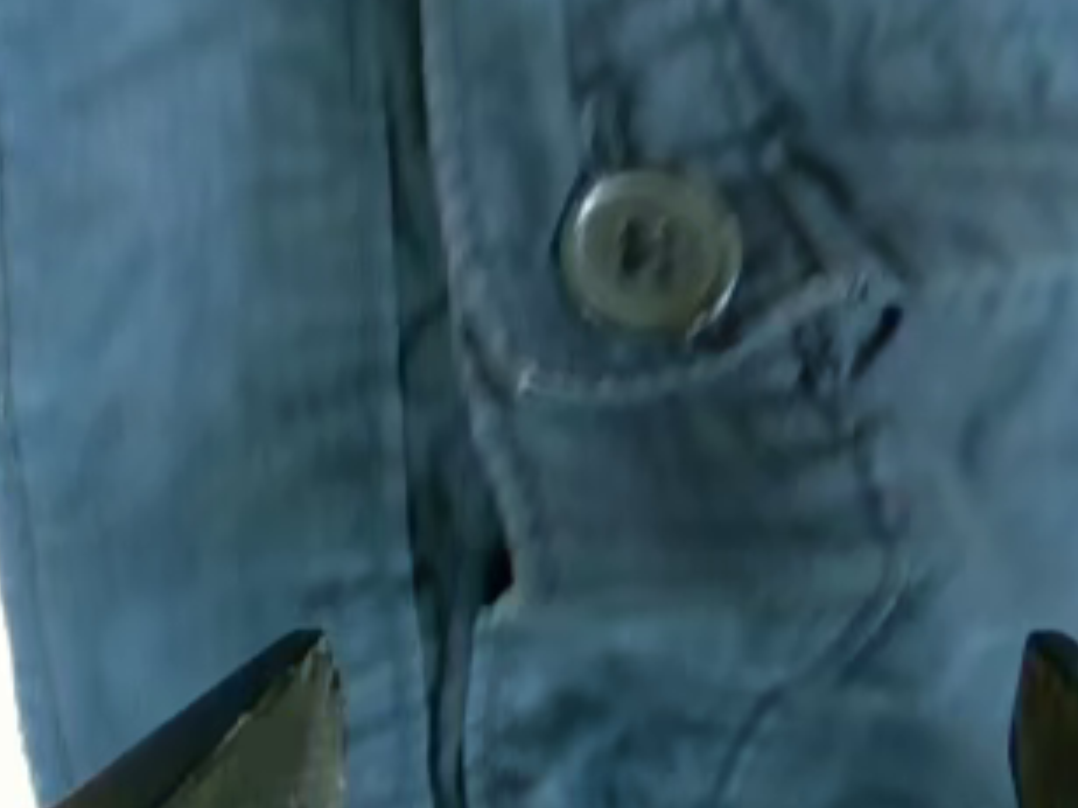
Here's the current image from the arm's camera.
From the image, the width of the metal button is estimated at 0.8 inches.
